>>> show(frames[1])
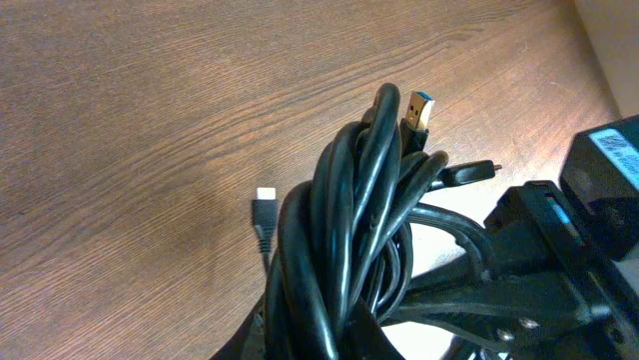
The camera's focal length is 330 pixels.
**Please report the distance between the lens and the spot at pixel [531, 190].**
17.9 cm

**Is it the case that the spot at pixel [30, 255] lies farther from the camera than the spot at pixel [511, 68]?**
no

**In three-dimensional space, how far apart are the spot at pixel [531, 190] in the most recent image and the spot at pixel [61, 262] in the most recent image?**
30.7 cm

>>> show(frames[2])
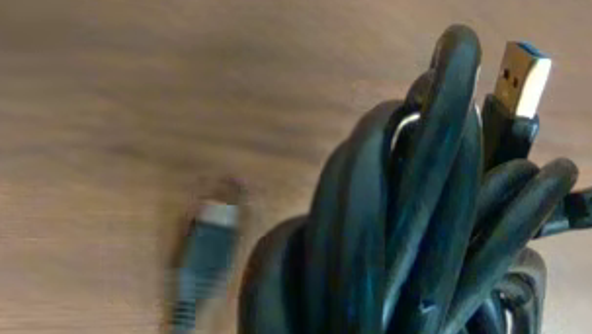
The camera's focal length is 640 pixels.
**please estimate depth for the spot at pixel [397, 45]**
29.3 cm

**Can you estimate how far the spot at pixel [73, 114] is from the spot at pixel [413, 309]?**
19.2 cm

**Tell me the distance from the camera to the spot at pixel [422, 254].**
8.5 cm

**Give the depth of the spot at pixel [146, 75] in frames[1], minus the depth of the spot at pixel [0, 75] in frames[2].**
3.7 cm

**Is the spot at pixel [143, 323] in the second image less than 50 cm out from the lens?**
yes

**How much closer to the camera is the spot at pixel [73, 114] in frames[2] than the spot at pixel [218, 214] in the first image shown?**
3.9 cm

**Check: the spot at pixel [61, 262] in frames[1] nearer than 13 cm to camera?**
no

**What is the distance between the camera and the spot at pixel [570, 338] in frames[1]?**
16.0 cm

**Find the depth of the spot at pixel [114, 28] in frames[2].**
24.7 cm

